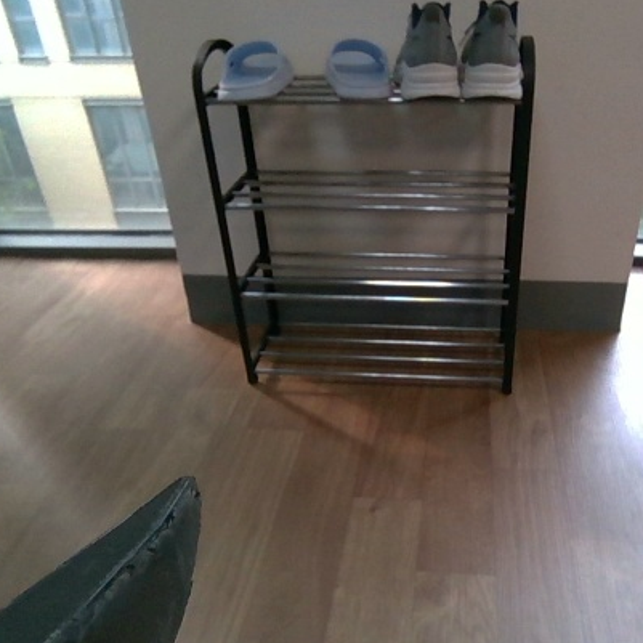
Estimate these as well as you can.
Query: Measure the width of the sneaker at x=425, y=64 from the image.
(a) 0.081m
(b) 0.160m
Result: a
Query: Where along the depth axis is the sneaker at x=425, y=64, counting from the camera?
(a) 0.919m
(b) 1.898m
Result: a
